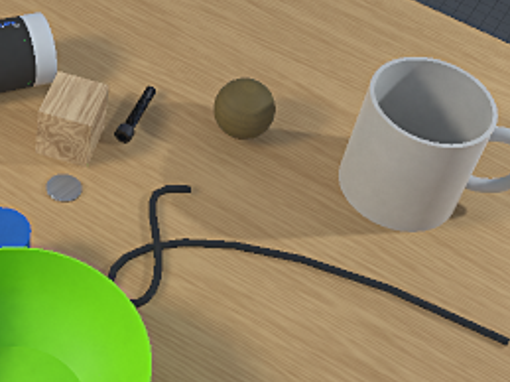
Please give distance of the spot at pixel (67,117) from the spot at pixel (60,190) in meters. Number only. 0.048
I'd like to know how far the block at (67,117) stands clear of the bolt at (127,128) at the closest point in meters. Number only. 0.009
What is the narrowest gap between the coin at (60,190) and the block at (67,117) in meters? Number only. 0.012
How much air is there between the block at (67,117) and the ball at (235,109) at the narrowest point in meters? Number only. 0.074
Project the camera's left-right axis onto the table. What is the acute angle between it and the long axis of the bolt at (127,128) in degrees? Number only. 72
